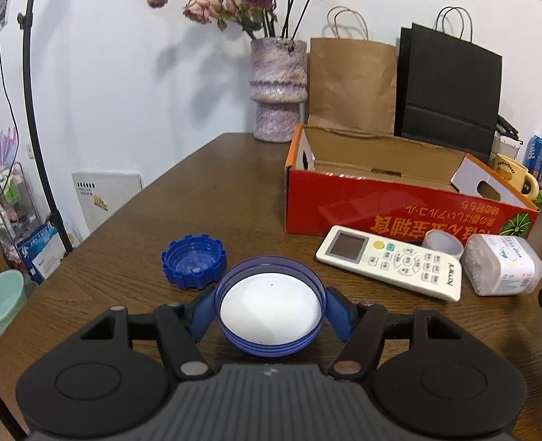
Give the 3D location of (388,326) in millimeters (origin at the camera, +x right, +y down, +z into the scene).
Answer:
(46, 41, 88)

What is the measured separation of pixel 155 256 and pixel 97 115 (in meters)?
0.836

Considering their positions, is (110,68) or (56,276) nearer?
(56,276)

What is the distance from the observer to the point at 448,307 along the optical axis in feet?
0.576

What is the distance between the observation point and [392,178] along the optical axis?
41.3 centimetres

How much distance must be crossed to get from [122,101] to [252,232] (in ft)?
2.476

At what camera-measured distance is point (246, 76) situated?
1.993 ft

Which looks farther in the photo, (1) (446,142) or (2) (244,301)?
(1) (446,142)

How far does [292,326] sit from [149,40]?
32.91 inches

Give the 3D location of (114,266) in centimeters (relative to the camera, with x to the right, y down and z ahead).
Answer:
(-14.9, 4.3, 21.5)

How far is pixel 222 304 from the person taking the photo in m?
0.140

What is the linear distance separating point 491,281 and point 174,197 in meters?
0.379

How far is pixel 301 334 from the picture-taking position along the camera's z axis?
127mm

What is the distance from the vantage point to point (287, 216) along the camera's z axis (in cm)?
25.5

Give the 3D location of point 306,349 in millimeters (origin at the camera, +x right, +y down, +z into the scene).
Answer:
(23, 84, 155)

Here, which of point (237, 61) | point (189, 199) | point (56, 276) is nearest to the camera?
point (56, 276)

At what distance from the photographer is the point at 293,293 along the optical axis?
14.6cm

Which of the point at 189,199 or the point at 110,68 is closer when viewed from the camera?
the point at 189,199

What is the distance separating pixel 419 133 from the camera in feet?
1.594

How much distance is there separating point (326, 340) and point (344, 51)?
0.583 metres

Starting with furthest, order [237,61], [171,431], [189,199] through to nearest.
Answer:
[237,61], [189,199], [171,431]

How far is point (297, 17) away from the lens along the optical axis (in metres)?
0.499

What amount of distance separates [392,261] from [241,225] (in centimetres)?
15.6
